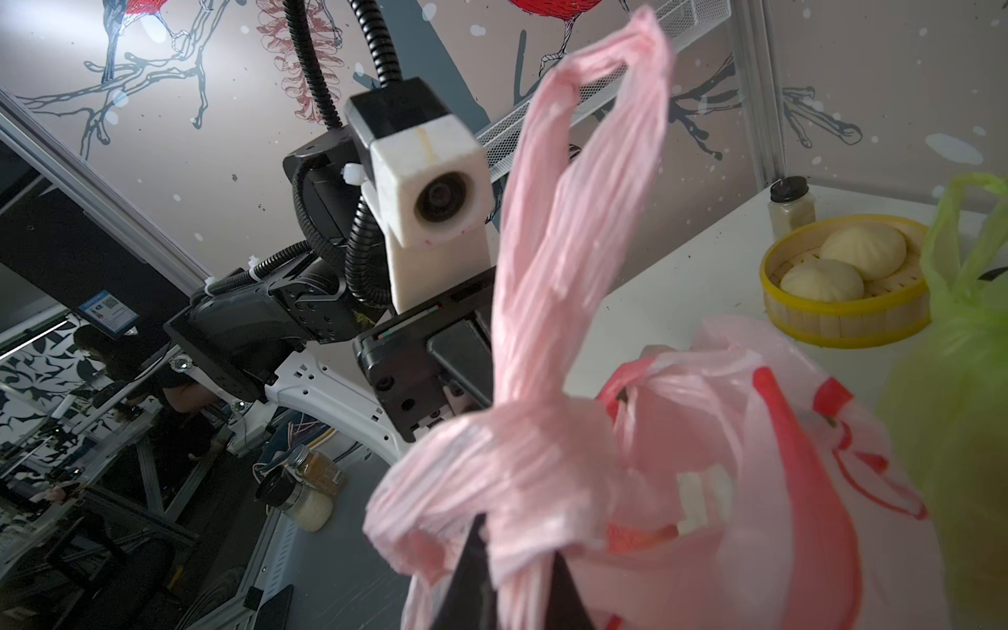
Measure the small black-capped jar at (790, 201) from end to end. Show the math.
Real size ≈ 7.1 cm
Edges: (786, 177), (796, 228)
Size in pixels = √((796 - 786)² + (228 - 177)²) = 52 px
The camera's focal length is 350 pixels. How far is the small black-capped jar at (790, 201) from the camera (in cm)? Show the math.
Distance = focal length · real size / size in pixels = 350 · 7.1 / 52 = 47.8 cm
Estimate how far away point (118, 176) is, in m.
0.543
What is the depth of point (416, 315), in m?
0.165
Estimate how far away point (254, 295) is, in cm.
31.7
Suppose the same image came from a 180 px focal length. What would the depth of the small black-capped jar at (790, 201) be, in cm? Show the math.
Distance = focal length · real size / size in pixels = 180 · 7.1 / 52 = 24.6 cm
